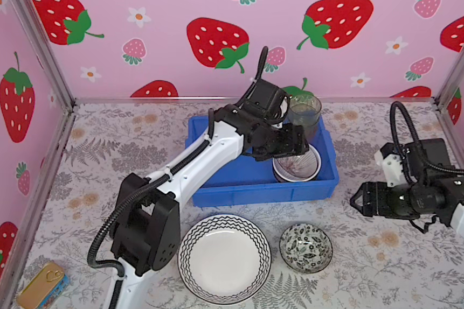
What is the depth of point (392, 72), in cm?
119.8
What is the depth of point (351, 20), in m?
1.08
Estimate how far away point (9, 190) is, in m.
0.99
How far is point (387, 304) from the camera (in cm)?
85.2
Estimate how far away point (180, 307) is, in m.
0.85
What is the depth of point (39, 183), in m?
1.10
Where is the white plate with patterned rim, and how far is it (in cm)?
(223, 258), 89.5 cm
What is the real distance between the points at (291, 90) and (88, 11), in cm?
62.6
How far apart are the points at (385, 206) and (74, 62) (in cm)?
93.5
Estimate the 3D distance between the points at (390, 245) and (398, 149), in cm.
29.6
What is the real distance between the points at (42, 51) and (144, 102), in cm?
31.8
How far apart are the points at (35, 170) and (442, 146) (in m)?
1.01
